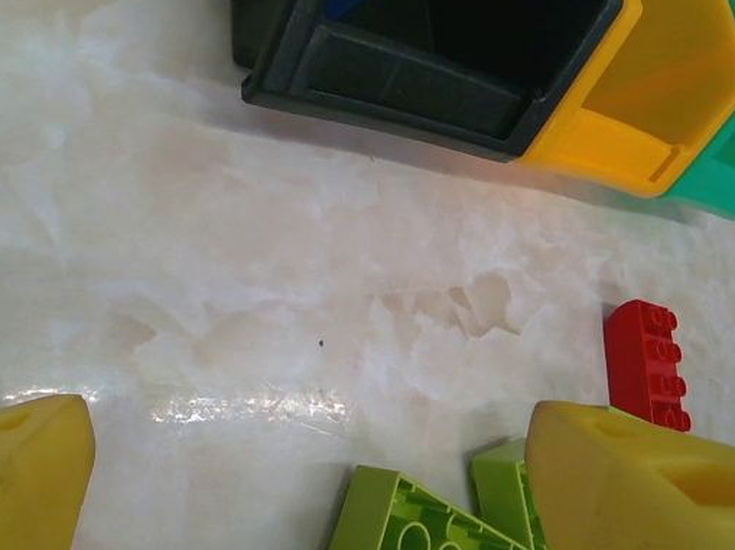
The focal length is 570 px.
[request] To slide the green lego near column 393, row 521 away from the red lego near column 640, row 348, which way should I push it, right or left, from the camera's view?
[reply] Left
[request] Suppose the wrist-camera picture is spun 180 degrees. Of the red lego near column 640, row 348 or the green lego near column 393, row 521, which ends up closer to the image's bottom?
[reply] The red lego
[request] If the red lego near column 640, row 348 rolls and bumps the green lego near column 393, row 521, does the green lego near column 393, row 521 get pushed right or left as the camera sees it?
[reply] Left
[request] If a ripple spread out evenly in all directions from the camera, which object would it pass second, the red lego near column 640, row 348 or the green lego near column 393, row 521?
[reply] The red lego
